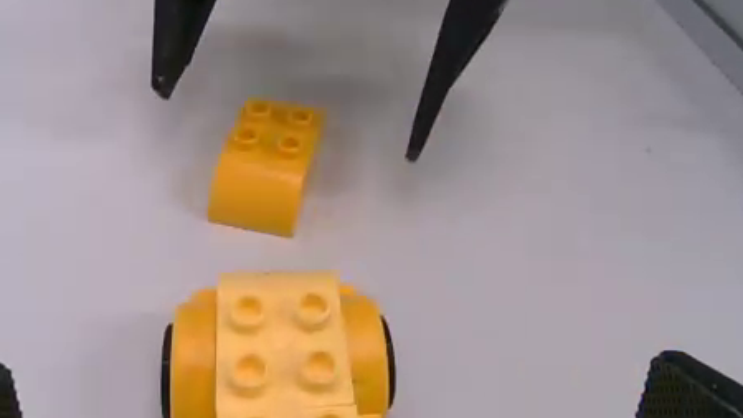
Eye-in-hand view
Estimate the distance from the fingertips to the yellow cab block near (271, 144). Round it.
6 in

